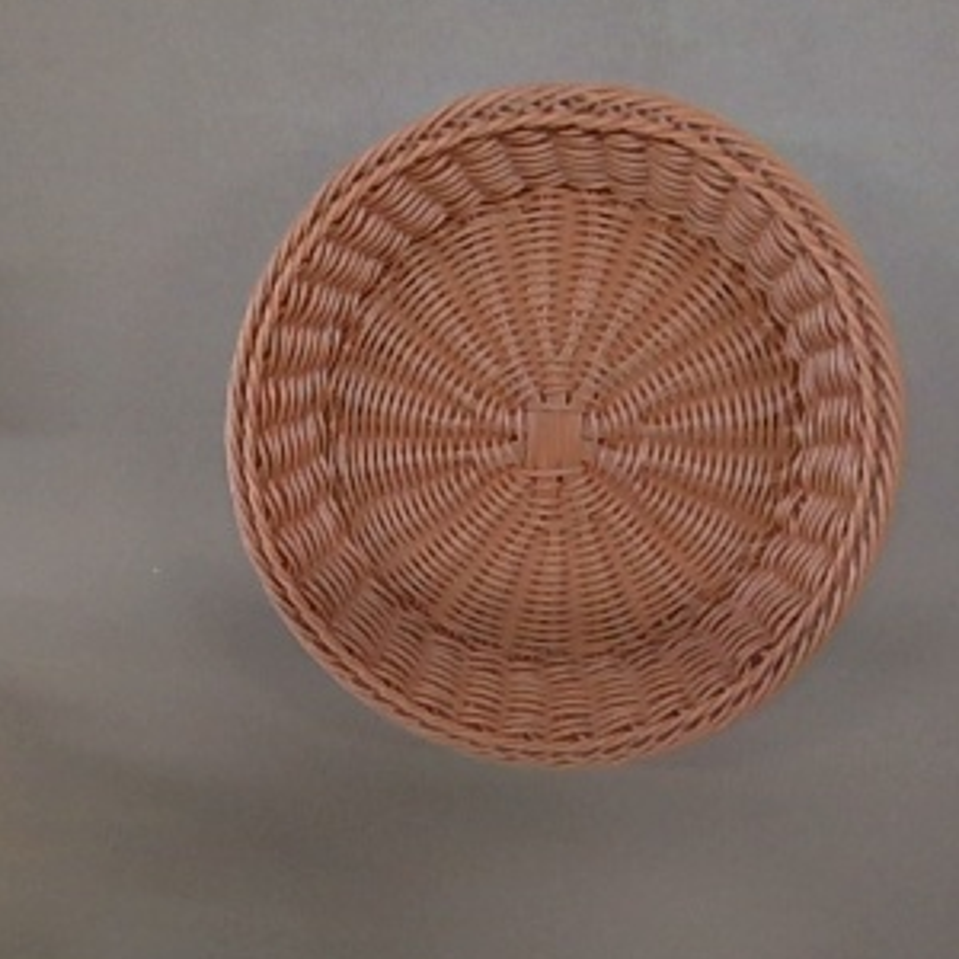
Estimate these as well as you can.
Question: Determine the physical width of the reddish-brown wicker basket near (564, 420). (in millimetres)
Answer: 287 mm

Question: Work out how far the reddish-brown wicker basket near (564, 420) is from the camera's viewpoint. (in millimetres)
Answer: 578 mm

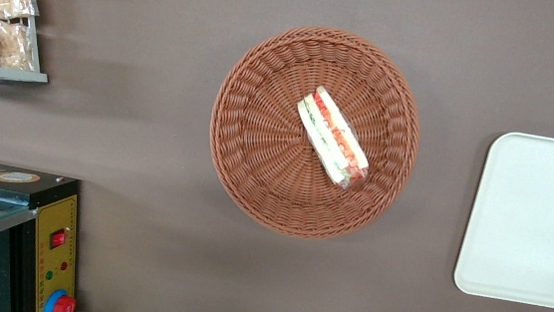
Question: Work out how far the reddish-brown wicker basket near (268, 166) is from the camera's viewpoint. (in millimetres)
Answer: 602 mm

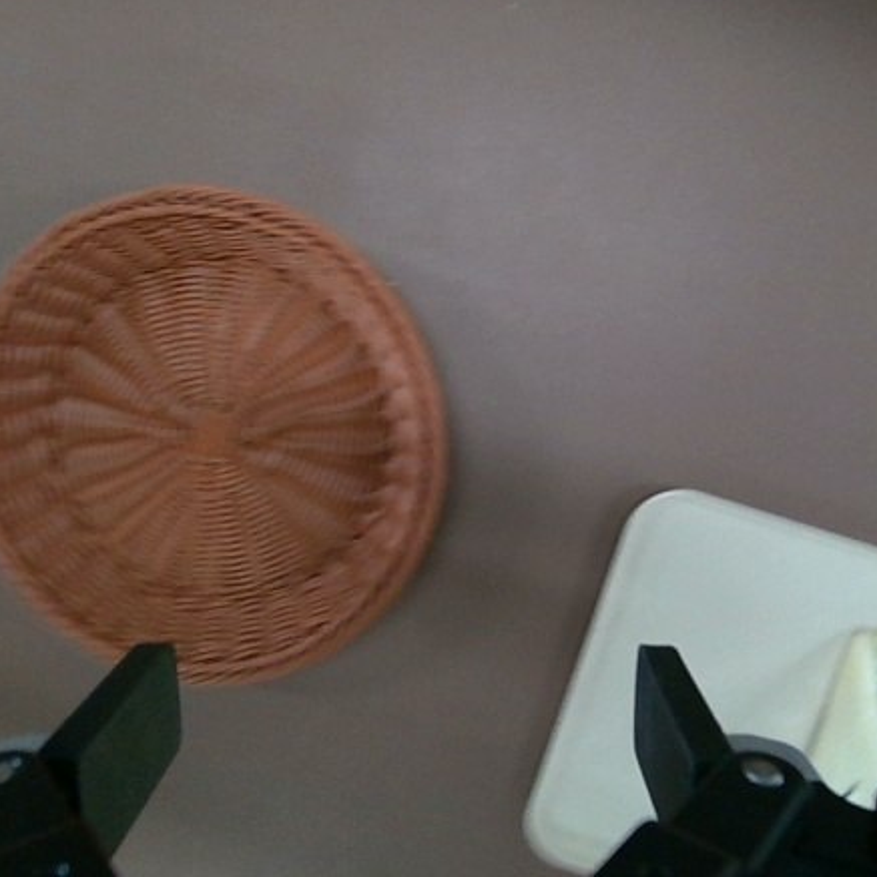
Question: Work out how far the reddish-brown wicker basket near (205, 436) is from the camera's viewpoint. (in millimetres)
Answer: 493 mm

